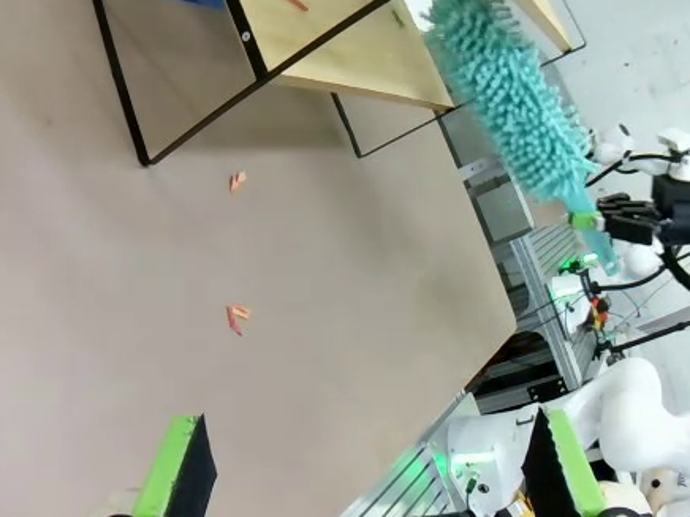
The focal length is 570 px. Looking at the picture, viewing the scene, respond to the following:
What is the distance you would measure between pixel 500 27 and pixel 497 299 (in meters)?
0.69

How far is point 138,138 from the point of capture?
1.674 feet

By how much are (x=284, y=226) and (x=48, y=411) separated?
1.185 ft

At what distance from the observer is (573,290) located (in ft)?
7.33

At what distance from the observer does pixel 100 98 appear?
0.49 m

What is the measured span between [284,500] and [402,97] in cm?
44.6

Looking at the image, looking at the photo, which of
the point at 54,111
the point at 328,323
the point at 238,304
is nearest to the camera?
the point at 54,111

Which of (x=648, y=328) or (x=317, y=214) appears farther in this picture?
(x=648, y=328)

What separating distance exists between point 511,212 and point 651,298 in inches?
45.89

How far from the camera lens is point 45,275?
1.282 feet

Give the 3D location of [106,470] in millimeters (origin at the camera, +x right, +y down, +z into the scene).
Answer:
(-175, 153, 372)

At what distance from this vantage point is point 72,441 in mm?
360

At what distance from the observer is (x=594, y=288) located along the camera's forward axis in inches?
85.28

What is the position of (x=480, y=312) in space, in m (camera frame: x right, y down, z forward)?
(0.254, 0.100, 1.045)

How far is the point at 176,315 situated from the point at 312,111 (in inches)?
16.98

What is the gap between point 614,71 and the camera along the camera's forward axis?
3.48 meters

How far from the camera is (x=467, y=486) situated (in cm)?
103.3

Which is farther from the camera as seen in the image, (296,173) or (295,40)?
(296,173)

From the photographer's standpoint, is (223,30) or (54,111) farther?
(223,30)

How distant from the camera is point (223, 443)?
1.543 ft

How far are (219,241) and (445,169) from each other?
2.357 feet

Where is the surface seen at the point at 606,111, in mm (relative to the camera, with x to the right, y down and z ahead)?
(1791, -1023, 3556)

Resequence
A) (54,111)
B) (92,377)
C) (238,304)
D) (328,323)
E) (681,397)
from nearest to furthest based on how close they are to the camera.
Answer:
(92,377), (54,111), (238,304), (328,323), (681,397)
